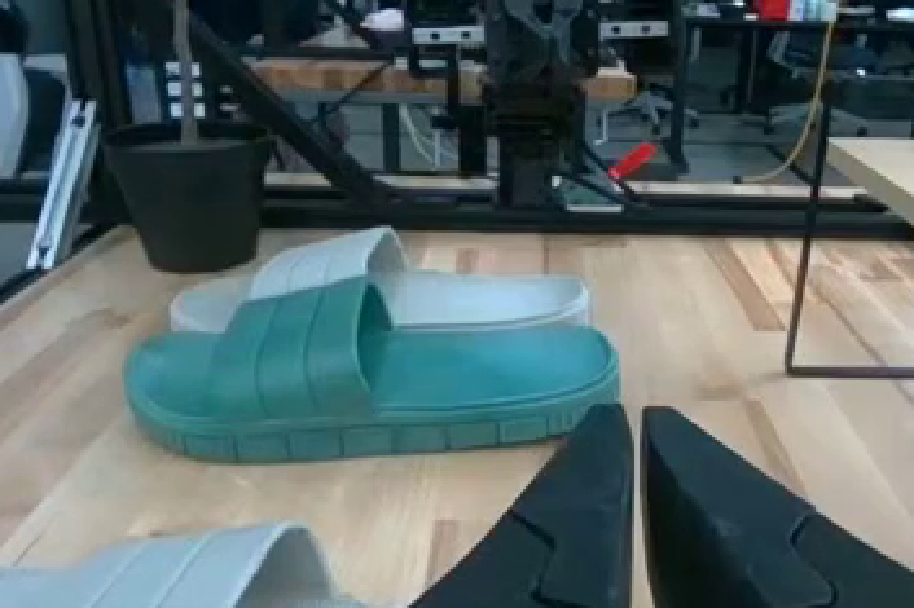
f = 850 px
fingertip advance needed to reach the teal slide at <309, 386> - 27 cm
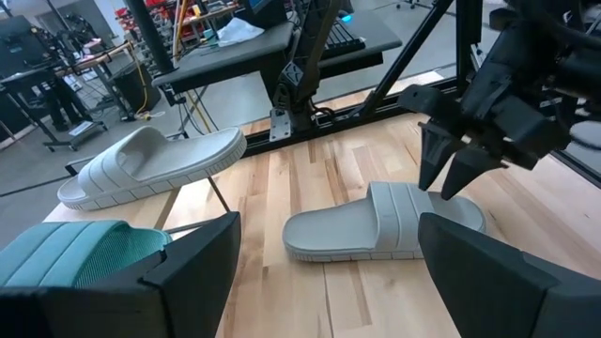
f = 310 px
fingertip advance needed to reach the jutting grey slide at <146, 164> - 27 cm
